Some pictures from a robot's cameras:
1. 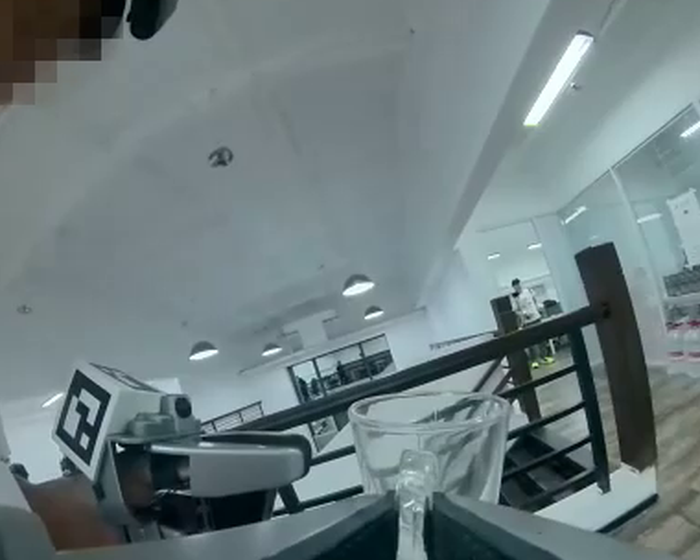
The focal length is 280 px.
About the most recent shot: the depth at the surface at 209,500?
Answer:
approximately 16 centimeters
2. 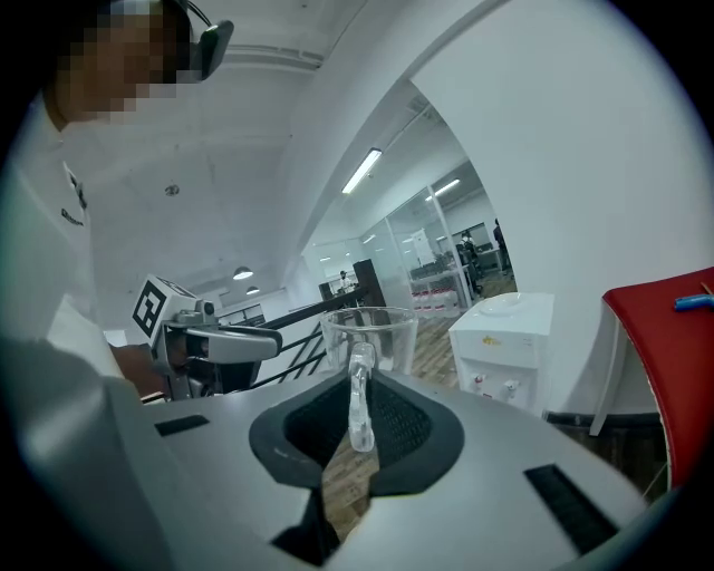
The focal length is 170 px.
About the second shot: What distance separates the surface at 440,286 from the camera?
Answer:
approximately 308 centimeters
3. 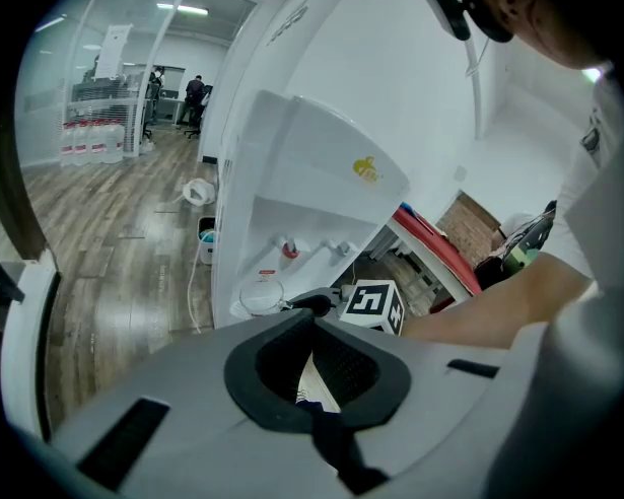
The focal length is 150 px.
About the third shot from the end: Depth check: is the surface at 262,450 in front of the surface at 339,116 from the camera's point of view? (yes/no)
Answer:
yes
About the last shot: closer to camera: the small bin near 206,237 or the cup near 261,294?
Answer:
the cup
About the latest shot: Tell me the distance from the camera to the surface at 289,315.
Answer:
approximately 10 centimeters
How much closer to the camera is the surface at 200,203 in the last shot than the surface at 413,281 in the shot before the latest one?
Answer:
248 centimeters
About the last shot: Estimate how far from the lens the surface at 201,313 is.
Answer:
approximately 62 centimeters
